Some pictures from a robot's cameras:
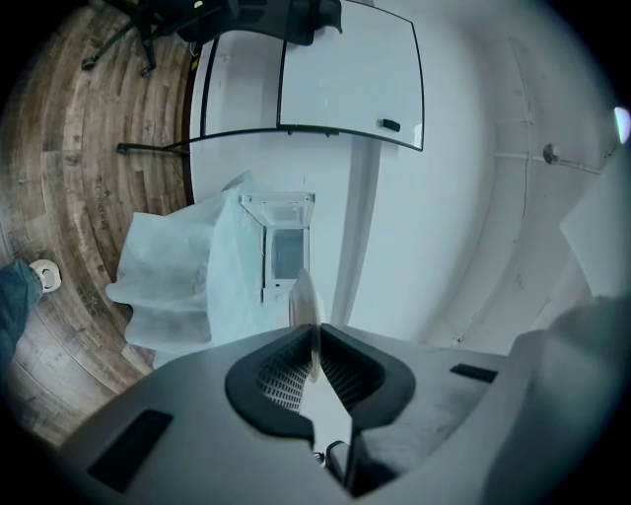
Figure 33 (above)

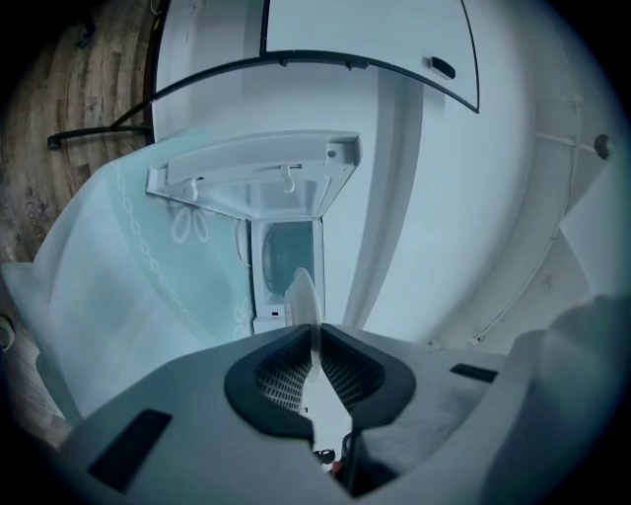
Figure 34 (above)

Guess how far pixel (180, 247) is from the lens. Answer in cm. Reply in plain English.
About 19.2 centimeters from the camera.

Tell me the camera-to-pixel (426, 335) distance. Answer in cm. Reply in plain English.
189.1 centimeters, roughly.

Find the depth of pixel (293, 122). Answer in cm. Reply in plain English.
Looks like 57.8 centimeters.

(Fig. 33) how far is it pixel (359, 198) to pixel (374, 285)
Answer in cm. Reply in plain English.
Roughly 81.8 centimeters in a straight line.

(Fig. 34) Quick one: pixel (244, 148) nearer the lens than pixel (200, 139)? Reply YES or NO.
YES.

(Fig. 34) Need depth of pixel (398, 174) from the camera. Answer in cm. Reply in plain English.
About 73.0 centimeters from the camera.

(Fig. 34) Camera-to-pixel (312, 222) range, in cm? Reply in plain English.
The depth is 49.5 centimeters.

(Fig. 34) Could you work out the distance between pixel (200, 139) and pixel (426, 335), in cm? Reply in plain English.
Best guess: 305.9 centimeters.

